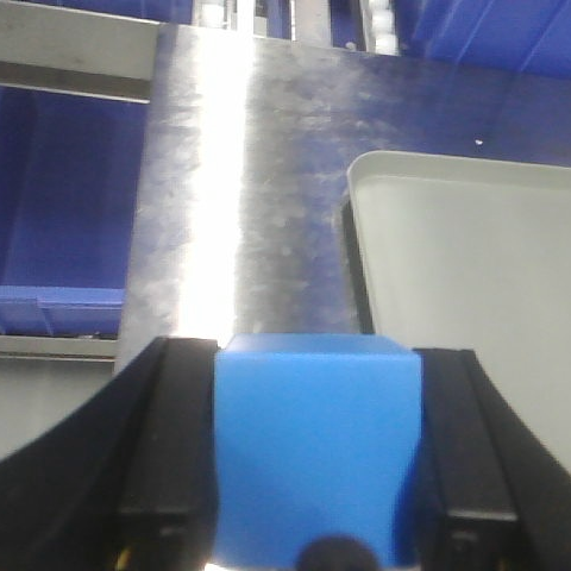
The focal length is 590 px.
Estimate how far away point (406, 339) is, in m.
0.333
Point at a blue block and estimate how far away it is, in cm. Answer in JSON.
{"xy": [318, 412], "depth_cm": 9.3}
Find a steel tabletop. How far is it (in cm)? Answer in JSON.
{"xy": [252, 201], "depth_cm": 38.2}
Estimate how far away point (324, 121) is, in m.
0.445
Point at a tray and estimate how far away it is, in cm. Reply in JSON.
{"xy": [526, 321], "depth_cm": 36.1}
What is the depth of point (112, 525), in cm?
7.4
